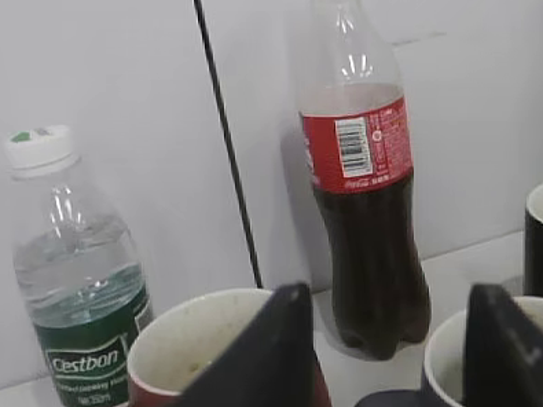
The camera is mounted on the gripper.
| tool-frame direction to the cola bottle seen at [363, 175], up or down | down |
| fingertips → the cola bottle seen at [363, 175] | 0.26 metres |
